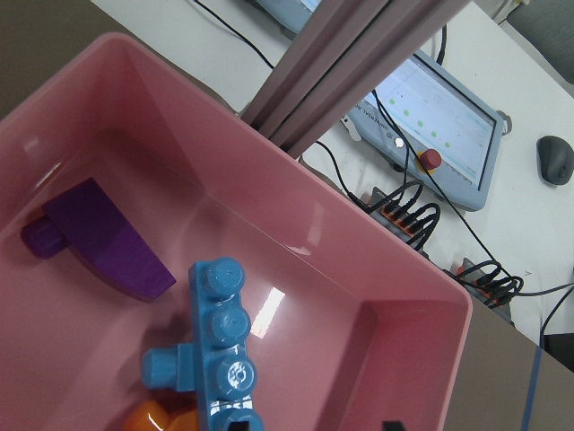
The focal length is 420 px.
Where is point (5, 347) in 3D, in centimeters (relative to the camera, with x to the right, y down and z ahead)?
(-18.1, 8.4, 26.7)

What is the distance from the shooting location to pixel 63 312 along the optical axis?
0.944 ft

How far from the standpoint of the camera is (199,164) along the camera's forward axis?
1.100 ft

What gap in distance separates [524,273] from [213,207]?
567 mm

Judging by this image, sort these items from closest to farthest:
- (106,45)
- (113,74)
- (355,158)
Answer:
1. (106,45)
2. (113,74)
3. (355,158)

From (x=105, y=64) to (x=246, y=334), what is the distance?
0.645 ft

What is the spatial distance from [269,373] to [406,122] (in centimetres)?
43.8

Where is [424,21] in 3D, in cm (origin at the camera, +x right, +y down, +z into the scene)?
(7.6, -10.9, 23.0)

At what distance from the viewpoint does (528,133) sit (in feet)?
2.696

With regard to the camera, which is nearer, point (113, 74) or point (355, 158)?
point (113, 74)

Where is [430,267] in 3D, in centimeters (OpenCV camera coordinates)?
(10.8, 3.7, 31.7)

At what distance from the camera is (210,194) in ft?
1.188

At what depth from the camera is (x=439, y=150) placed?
63.9 cm

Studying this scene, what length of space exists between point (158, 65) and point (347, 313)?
26.2cm

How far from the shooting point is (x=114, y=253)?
0.934 ft

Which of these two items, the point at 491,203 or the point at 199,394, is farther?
the point at 491,203

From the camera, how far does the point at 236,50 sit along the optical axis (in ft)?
1.858

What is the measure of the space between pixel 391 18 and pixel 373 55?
0.027 m

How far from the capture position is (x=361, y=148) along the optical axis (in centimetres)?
61.1

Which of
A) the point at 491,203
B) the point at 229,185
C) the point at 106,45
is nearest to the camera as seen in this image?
the point at 106,45

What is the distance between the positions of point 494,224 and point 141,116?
1.953 ft

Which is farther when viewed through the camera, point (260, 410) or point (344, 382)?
point (344, 382)

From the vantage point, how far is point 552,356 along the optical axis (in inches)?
25.08
